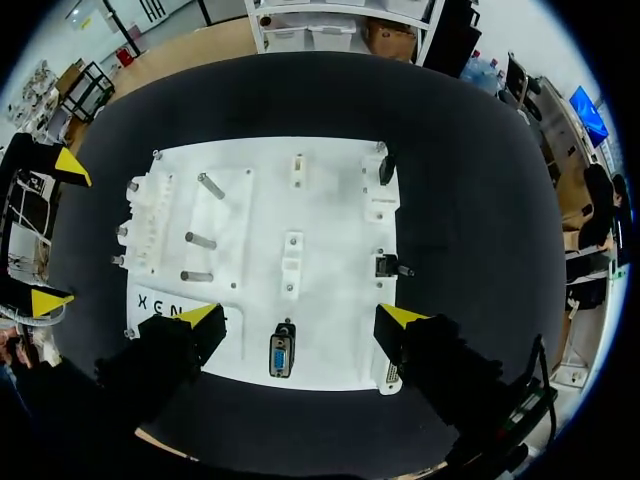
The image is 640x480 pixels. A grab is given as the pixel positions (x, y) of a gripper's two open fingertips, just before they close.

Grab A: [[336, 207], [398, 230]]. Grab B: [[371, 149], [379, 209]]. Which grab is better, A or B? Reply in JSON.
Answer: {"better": "B", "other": "misses"}

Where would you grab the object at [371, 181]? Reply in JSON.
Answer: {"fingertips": [[351, 162], [413, 190]]}

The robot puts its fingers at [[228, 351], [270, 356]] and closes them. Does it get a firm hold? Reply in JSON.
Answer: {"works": false, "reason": "finger_hits_object"}

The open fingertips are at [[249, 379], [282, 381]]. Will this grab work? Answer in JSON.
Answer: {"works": false, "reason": "misses"}

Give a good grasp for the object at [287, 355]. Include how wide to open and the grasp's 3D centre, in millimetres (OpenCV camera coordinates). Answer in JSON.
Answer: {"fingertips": [[263, 343], [309, 346]], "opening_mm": 37, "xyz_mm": [-18, 90, 154]}

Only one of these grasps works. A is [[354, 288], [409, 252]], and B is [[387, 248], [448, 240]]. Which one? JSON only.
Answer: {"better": "A", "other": "finger_hits_object"}

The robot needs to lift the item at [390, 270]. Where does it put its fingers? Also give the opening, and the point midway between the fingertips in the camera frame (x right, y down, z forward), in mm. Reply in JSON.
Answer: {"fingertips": [[385, 243], [386, 290]], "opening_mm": 41, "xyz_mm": [67, 28, 172]}

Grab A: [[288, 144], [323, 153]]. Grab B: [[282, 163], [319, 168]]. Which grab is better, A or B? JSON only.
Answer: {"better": "B", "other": "misses"}

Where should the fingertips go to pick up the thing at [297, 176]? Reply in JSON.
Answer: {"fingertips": [[282, 168], [316, 172]]}

